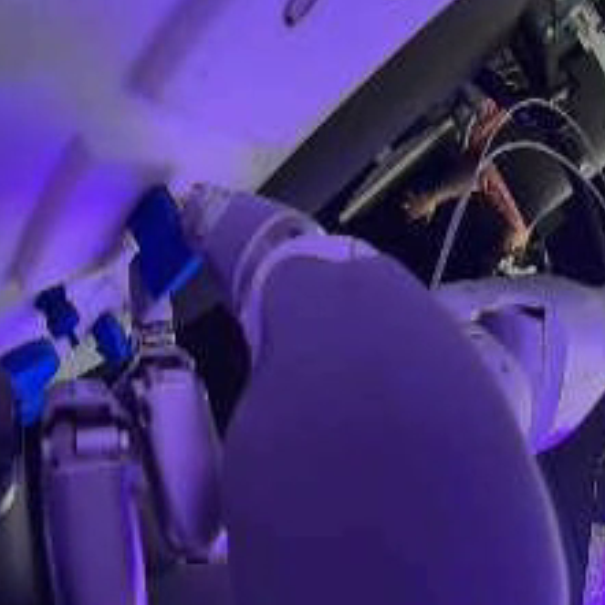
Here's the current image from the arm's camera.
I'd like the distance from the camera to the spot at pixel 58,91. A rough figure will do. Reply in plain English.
The camera's distance to the spot at pixel 58,91 comes out to 6 centimetres.
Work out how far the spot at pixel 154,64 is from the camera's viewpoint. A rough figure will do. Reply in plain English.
From where the picture was taken, the spot at pixel 154,64 is about 8 centimetres away.
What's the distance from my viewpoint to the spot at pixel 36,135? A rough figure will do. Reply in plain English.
From where the picture was taken, the spot at pixel 36,135 is about 7 centimetres away.
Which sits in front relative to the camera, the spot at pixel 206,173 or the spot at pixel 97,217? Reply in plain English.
Looking at the spot at pixel 206,173 and the spot at pixel 97,217, what sits nearer the lens is the spot at pixel 97,217.
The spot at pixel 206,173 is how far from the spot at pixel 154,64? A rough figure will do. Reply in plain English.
A straight line from the spot at pixel 154,64 to the spot at pixel 206,173 would be 7 centimetres long.
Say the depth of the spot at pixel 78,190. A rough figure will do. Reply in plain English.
Measured from the camera, the spot at pixel 78,190 is 9 centimetres away.
